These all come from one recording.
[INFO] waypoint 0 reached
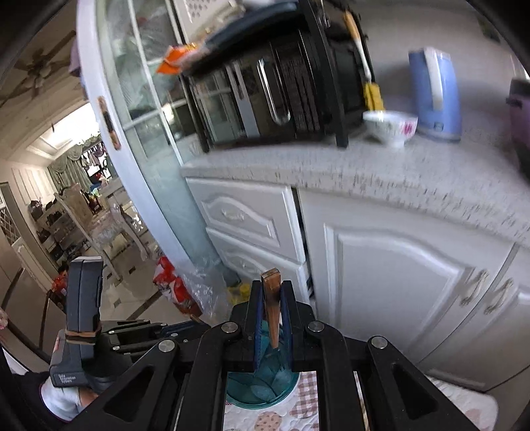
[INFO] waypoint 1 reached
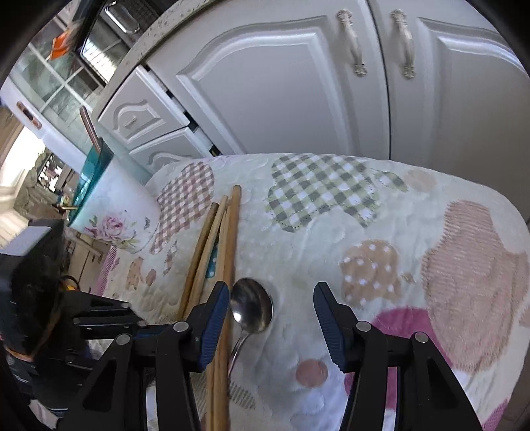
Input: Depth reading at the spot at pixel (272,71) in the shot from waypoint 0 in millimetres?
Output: Depth: 334 millimeters.
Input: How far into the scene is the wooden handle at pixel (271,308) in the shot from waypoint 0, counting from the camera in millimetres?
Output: I'd say 123 millimeters.
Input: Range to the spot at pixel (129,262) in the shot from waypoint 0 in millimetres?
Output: Somewhere near 1768 millimeters.
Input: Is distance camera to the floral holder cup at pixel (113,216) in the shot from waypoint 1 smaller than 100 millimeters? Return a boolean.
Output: false
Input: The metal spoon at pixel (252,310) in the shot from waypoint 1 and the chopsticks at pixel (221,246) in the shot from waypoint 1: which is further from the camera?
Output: I'd go with the chopsticks.
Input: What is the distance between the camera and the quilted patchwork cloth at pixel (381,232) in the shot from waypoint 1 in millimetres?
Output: Roughly 134 millimeters.
